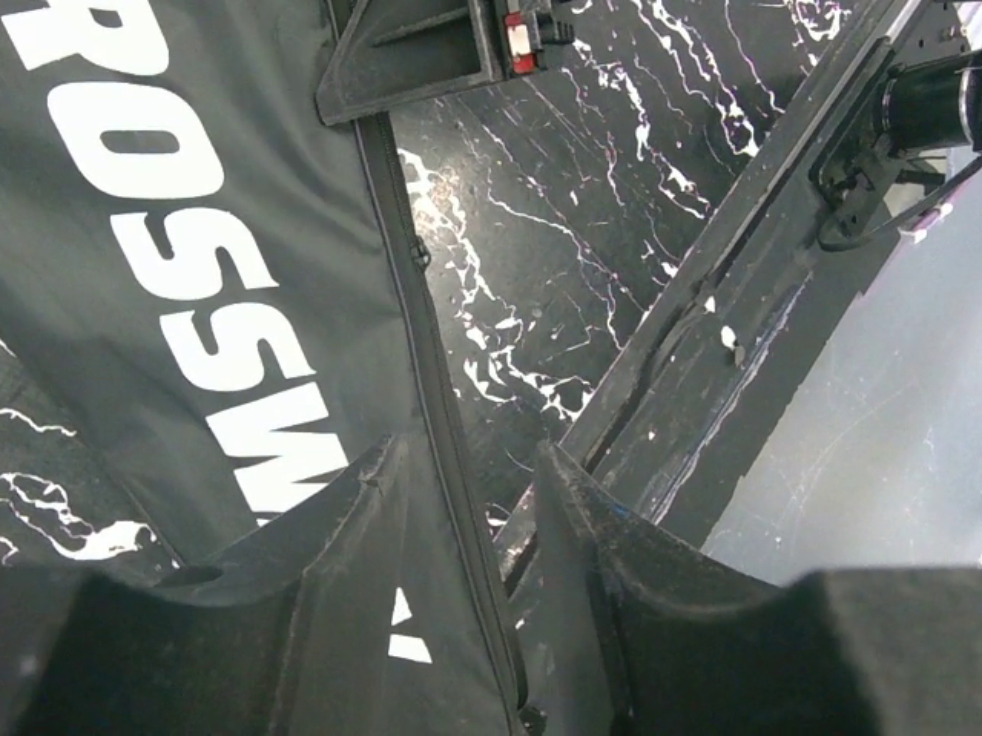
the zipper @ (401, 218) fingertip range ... 21.2 centimetres.
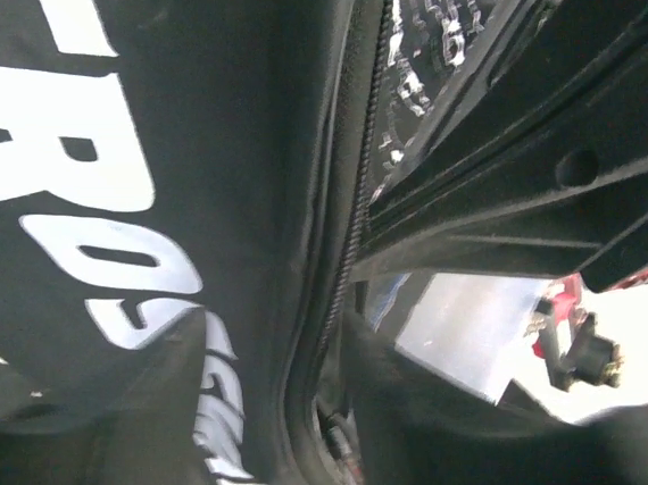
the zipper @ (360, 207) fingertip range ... 4.3 centimetres.
